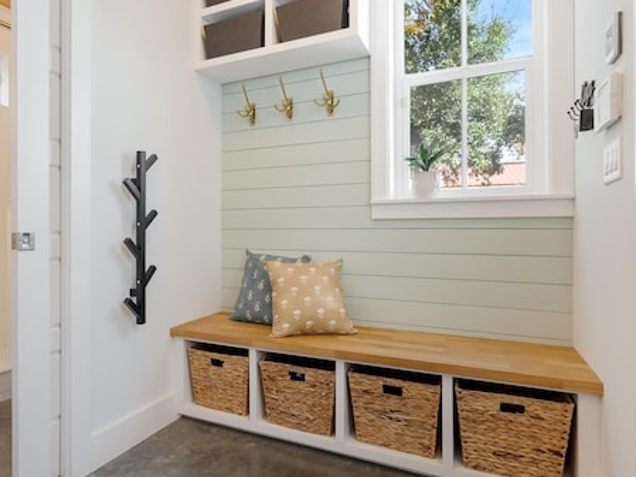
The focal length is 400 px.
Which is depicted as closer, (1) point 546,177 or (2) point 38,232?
(2) point 38,232

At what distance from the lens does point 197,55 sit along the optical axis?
227cm

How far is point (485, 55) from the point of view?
2180 millimetres

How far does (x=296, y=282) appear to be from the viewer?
2.07 metres

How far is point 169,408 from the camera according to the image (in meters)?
2.08

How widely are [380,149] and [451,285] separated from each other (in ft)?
2.61

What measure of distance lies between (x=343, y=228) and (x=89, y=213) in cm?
131

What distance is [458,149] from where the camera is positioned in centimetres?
222

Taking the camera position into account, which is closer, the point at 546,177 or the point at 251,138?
the point at 546,177

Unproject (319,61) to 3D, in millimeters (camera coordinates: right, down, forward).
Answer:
(-3, -1000, 2268)

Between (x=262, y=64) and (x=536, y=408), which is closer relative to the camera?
(x=536, y=408)

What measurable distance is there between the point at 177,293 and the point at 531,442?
171 centimetres

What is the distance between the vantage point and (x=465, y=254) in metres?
2.11

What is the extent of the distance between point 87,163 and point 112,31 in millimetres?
651

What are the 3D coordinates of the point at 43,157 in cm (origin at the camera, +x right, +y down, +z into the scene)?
(-106, -31, 143)

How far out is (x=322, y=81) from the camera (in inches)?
91.1

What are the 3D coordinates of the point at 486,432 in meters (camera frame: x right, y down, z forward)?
(0.64, 0.75, 1.67)

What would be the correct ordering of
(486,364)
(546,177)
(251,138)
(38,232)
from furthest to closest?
(251,138), (546,177), (486,364), (38,232)

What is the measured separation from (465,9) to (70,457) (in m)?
2.82

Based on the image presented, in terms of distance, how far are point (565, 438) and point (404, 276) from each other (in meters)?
0.92

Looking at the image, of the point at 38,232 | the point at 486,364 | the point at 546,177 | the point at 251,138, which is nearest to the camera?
the point at 38,232

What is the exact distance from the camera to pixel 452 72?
2209 millimetres

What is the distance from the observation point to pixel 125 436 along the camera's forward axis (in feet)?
5.90
